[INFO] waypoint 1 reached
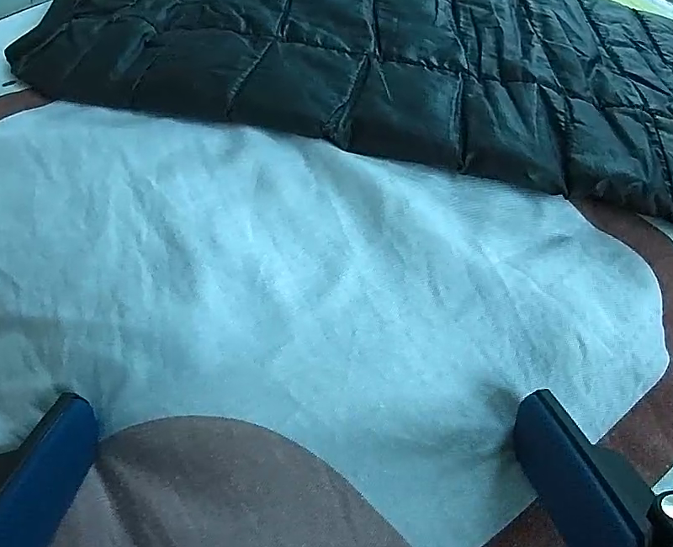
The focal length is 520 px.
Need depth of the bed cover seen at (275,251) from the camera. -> 13.3 cm
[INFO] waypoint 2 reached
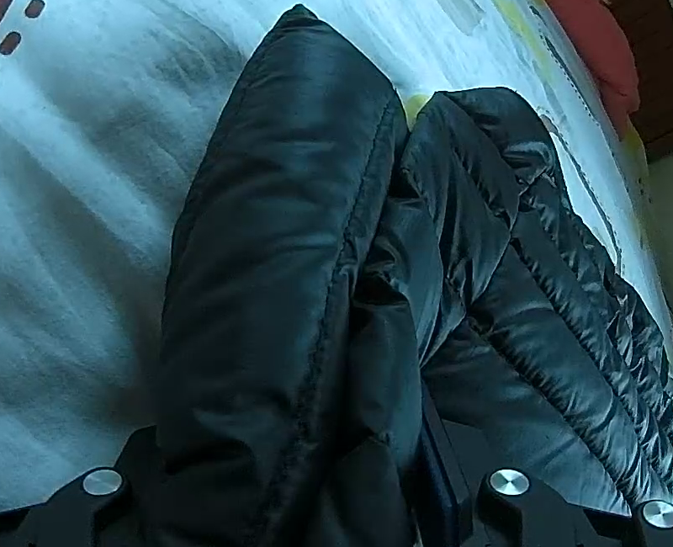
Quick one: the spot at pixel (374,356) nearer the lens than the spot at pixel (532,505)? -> nope
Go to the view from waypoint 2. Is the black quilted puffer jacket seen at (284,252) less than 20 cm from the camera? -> yep
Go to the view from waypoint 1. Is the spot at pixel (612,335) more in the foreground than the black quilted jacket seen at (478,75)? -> yep
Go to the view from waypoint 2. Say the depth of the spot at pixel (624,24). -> 138.3 cm
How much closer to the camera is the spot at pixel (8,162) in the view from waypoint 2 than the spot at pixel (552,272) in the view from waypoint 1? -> 4.8 cm
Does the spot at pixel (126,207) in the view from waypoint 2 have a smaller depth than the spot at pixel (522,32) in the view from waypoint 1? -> yep
